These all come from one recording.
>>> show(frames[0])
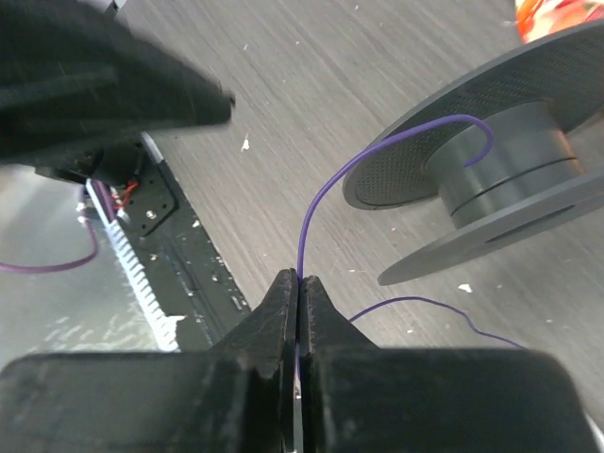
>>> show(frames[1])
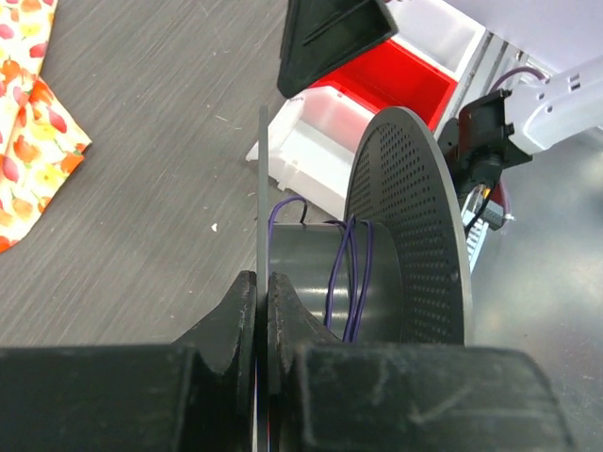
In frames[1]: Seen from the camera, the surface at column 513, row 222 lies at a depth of 61.6 cm.
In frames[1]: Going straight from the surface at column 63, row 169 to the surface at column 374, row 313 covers 41.2 cm.
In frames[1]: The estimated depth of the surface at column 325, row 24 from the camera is 23.9 cm.
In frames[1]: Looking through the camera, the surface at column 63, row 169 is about 43.9 cm away.
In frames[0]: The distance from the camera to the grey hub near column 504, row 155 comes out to 22.6 cm.
